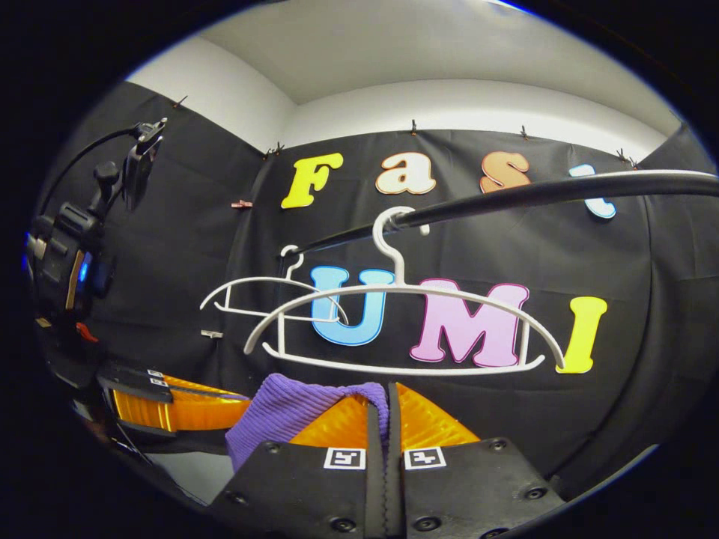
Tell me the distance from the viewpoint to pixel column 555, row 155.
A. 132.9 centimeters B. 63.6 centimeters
B. 63.6 centimeters

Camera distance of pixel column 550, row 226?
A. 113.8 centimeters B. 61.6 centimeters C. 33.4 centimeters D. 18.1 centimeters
B. 61.6 centimeters

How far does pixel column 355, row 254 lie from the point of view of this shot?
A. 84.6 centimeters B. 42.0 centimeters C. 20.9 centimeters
A. 84.6 centimeters

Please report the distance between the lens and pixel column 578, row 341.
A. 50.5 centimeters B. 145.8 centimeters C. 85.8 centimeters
A. 50.5 centimeters

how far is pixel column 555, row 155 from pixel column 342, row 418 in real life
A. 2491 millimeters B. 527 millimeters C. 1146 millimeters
C. 1146 millimeters

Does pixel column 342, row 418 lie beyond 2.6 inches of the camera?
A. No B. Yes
B. Yes

